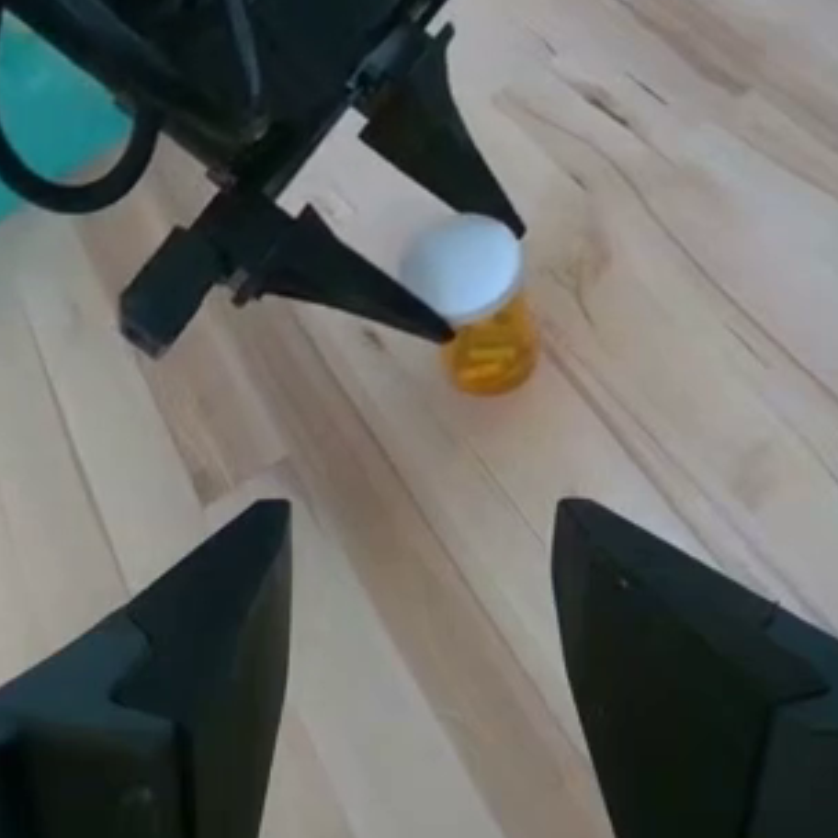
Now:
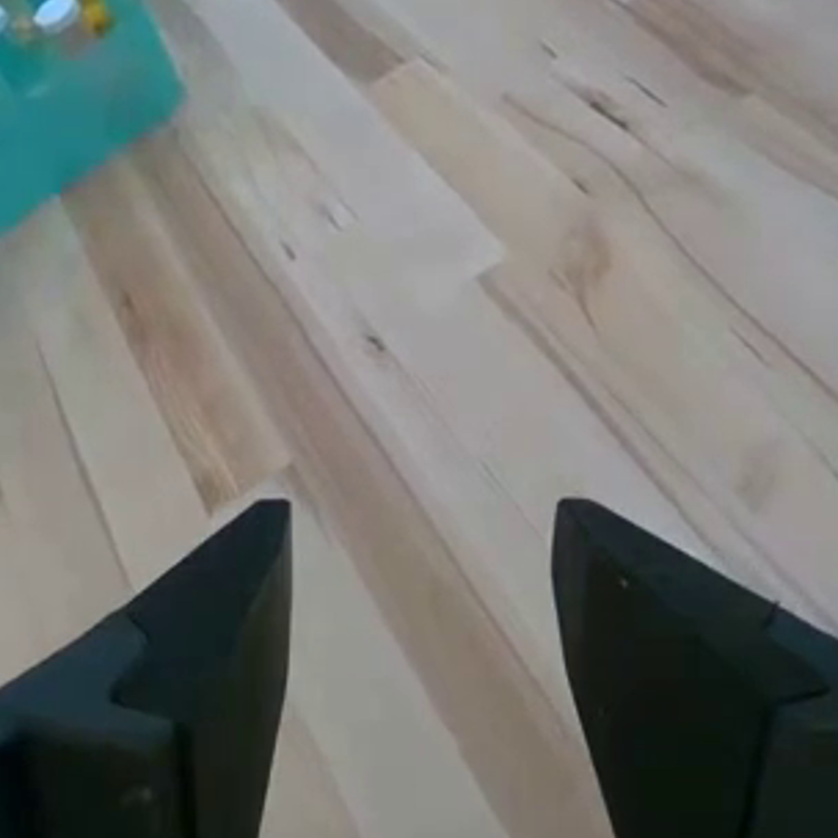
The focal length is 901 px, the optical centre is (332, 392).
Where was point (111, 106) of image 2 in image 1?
[109, 97]
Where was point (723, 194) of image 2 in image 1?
[722, 192]
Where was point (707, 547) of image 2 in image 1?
[702, 545]
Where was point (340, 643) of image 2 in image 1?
[335, 638]
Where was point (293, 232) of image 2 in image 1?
hidden
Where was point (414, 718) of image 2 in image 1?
[409, 713]
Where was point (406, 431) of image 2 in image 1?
[403, 427]
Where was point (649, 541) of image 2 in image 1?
on the gripper
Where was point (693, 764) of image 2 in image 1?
on the gripper
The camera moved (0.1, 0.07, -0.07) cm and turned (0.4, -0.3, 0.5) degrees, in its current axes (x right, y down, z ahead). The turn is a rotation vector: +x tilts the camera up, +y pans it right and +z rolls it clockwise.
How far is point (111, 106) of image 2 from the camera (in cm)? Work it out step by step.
In image 1: (109, 97)
Lens distortion: small
With the camera's turn undone = (109, 97) rotated by (-0.4, 0.3, -0.5) degrees = (112, 106)
Disparity in x = 112 - 111 = 1 px, too small to triangulate
Depth by eye: about 50.9 cm
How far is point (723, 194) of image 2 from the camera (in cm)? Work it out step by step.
In image 1: (722, 192)
Lens distortion: small
With the camera's turn undone = (722, 192) rotated by (-0.4, 0.3, -0.5) degrees = (725, 195)
Disparity in x = 725 - 723 = 2 px, too small to triangulate
Depth by eye: about 38.7 cm
